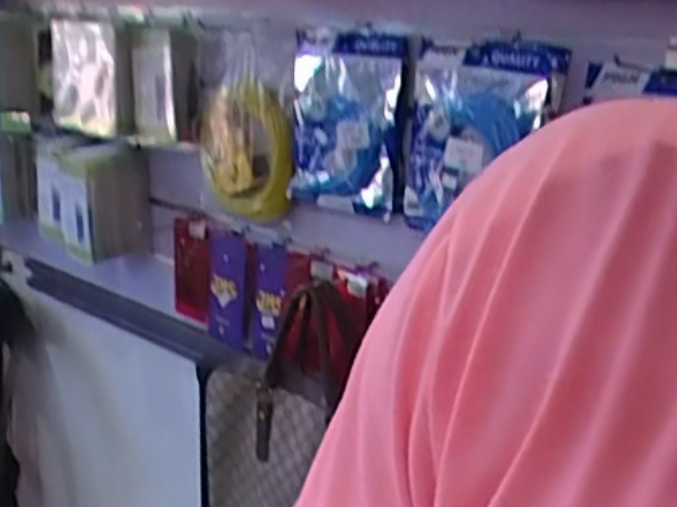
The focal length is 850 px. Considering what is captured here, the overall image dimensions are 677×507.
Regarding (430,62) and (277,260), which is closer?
(430,62)

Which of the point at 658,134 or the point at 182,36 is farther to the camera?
the point at 182,36

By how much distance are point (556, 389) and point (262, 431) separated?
0.997 m

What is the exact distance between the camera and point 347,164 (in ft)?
3.548

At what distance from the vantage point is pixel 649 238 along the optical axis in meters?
0.208

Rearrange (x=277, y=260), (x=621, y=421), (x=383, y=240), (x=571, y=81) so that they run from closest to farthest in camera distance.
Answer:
(x=621, y=421), (x=571, y=81), (x=383, y=240), (x=277, y=260)

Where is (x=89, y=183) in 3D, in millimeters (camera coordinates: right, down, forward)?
(-378, -107, 1291)

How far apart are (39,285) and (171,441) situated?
40.0 cm

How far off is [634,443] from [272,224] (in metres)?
1.030

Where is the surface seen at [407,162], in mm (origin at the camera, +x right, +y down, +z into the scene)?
(82, -107, 1003)

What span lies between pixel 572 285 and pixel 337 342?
903 millimetres

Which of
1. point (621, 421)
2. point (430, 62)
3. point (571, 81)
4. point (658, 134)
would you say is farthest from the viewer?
point (430, 62)

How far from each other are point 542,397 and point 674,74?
682 millimetres

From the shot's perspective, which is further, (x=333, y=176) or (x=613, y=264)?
(x=333, y=176)

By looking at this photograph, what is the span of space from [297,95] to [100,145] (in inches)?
13.67

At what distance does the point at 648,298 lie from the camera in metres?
0.200

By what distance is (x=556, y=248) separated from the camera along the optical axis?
0.722 ft

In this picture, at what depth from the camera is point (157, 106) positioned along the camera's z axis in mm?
1471

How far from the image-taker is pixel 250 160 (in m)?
1.243

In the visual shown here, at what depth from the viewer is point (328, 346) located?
3.650 ft

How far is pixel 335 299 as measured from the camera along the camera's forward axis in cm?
109.9

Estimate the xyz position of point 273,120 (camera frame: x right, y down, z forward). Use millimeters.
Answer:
(-92, -189, 1197)

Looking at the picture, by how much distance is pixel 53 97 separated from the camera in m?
1.321
